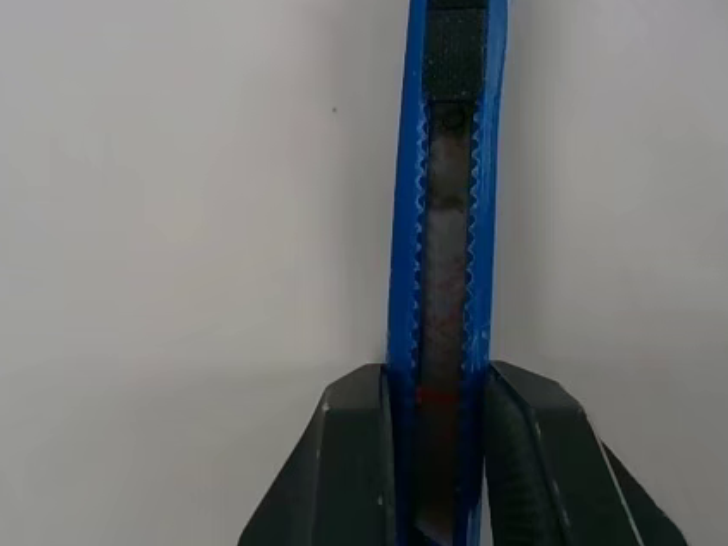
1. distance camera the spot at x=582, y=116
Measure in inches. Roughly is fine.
4
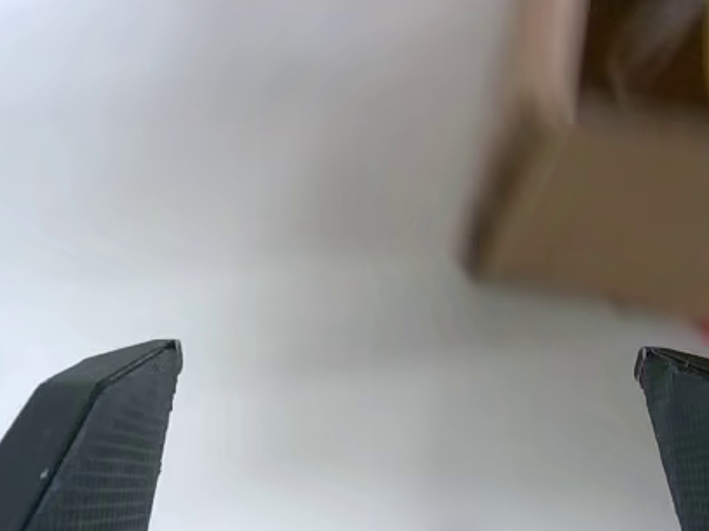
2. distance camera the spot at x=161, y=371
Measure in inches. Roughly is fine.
4
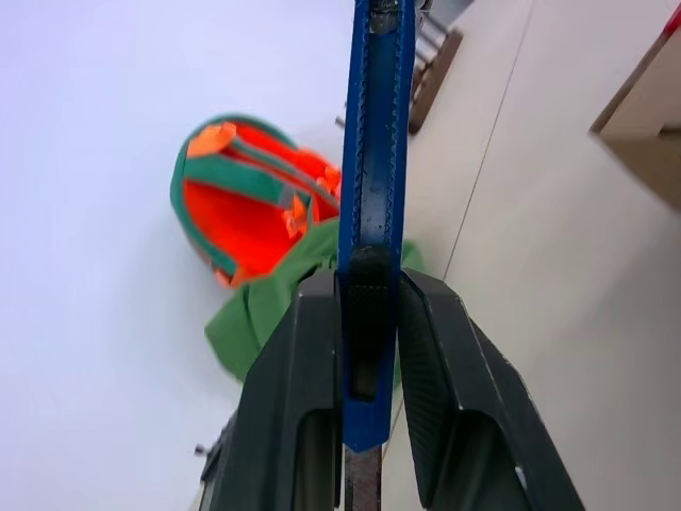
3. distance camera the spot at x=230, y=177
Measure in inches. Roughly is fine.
21
